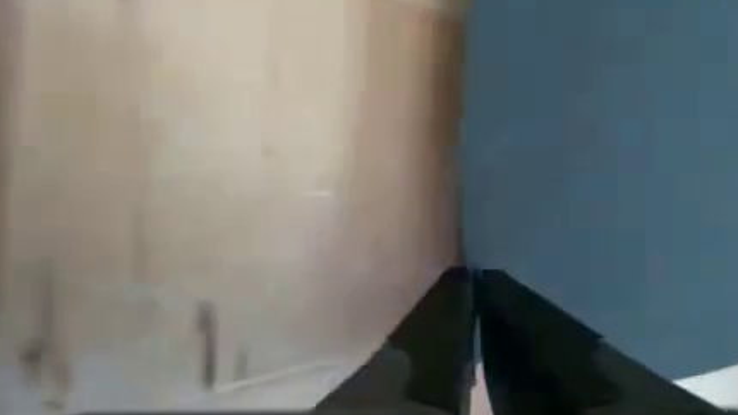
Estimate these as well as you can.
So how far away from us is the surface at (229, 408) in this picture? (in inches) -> 3.8
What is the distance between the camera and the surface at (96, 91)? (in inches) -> 3.2
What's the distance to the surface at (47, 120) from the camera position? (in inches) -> 3.1
